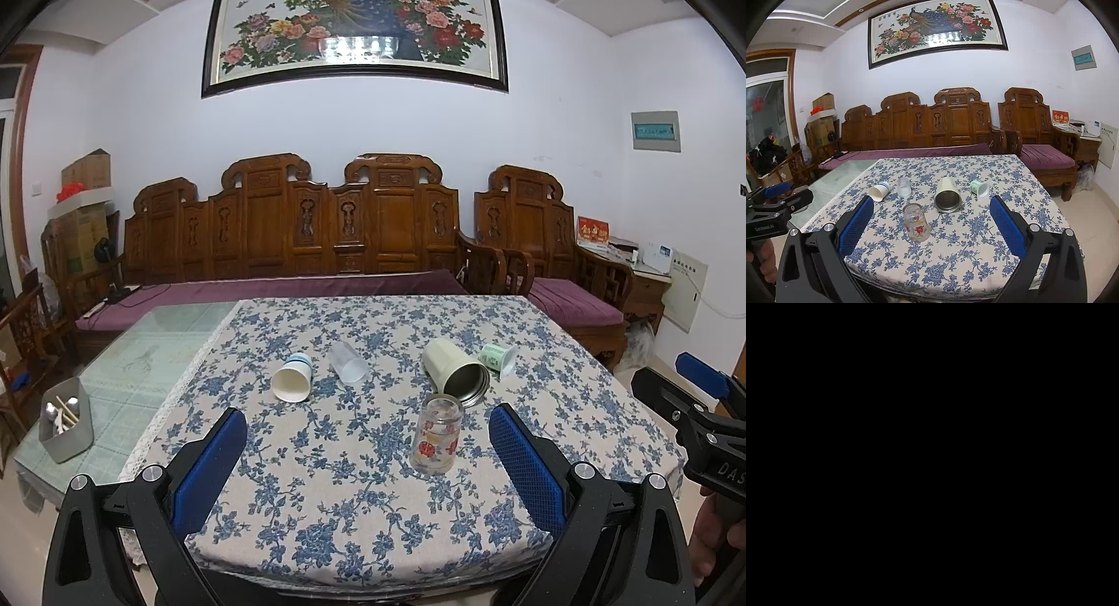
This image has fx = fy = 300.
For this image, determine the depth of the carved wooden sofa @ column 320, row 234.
The depth is 5.1 feet.
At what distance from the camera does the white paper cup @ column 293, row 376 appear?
It's roughly 1.6 feet from the lens.
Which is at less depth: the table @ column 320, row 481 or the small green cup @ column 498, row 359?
It's the table.
